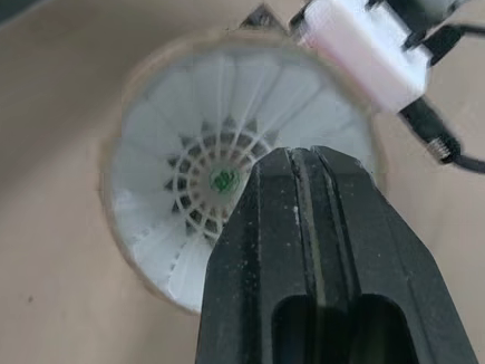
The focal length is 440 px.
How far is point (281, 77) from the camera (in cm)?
12.0
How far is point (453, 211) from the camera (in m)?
0.303
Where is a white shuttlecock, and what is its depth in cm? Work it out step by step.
Position in the image: (209, 142)
Edge pixels: (110, 228), (336, 71)
Span in the image = sqrt((336 - 110)^2 + (228 - 71)^2) = 275 px
Physical span ≈ 7.5 cm
Distance from the camera = focal length * physical span / span in the image = 440 * 7.5 / 275 = 12.0 cm
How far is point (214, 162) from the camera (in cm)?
12.8
